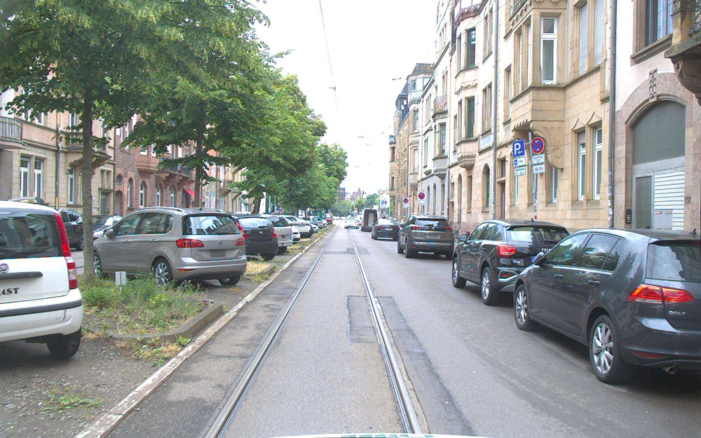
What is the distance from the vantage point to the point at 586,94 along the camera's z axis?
16947mm

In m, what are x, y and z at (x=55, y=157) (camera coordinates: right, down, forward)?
(-15.68, -2.88, 30.70)

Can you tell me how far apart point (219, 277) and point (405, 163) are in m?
54.9

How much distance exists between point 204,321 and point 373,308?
3.17 meters

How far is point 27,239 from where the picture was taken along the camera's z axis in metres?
5.61

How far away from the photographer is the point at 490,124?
94.8ft

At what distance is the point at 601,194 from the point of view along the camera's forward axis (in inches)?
626

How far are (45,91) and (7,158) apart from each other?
20.0 m

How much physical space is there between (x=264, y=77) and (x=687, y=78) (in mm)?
11480

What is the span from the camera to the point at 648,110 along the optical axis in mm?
13957

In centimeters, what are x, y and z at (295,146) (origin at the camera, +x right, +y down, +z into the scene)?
(-276, -300, 2681)

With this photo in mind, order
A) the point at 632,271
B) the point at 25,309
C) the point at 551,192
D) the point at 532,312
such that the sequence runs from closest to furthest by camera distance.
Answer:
the point at 25,309 → the point at 632,271 → the point at 532,312 → the point at 551,192

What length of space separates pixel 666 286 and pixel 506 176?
2056 centimetres

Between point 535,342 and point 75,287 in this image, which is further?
point 535,342

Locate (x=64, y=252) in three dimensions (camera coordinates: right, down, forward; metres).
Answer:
(-2.82, 0.34, 5.71)

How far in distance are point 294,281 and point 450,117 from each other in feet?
89.5

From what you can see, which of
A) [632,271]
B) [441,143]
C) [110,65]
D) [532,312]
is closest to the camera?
[632,271]

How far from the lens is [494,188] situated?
27.0 meters

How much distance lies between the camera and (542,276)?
7.55 m

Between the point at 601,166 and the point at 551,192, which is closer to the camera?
the point at 601,166

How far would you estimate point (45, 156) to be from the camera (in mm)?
29613

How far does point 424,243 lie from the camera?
2190 cm

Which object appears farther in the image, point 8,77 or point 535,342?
point 8,77
